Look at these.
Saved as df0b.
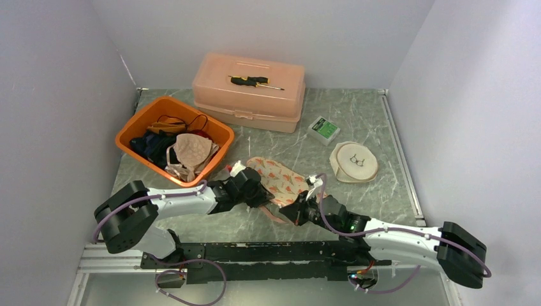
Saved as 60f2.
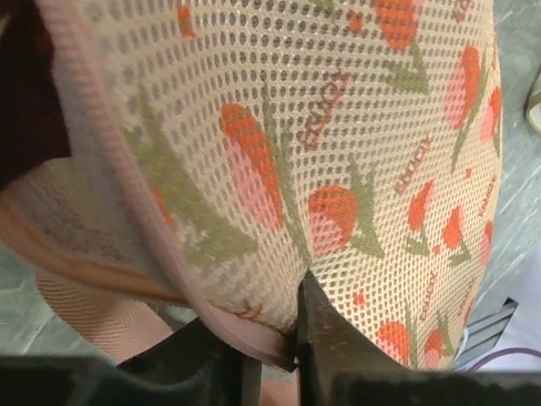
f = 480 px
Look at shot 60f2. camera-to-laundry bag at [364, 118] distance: 0.132 m
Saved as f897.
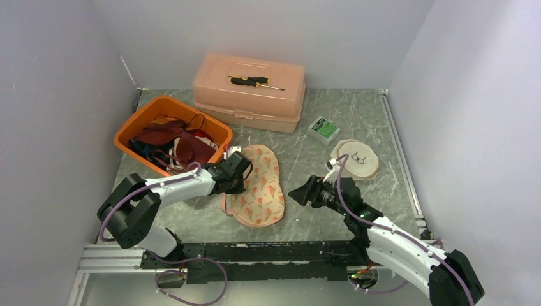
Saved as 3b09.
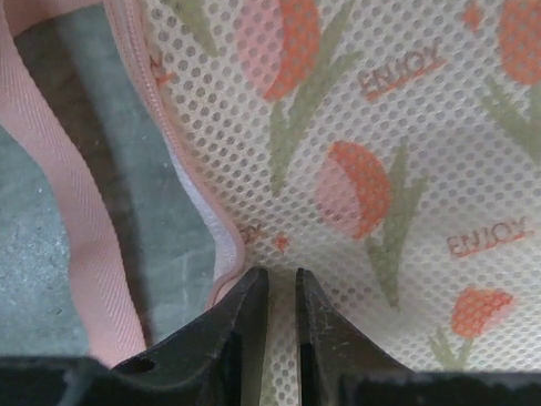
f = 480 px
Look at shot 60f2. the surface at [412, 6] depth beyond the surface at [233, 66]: 0.033 m
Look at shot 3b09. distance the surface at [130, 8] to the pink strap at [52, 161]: 0.052 m
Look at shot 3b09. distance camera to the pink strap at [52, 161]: 0.146 m
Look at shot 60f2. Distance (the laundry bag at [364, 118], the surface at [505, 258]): 0.423 m
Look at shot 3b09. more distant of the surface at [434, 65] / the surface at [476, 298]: The surface at [476, 298]
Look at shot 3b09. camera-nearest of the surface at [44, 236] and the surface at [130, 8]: The surface at [130, 8]
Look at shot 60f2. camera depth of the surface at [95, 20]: 0.065 m
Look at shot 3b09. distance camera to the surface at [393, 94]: 0.126 m
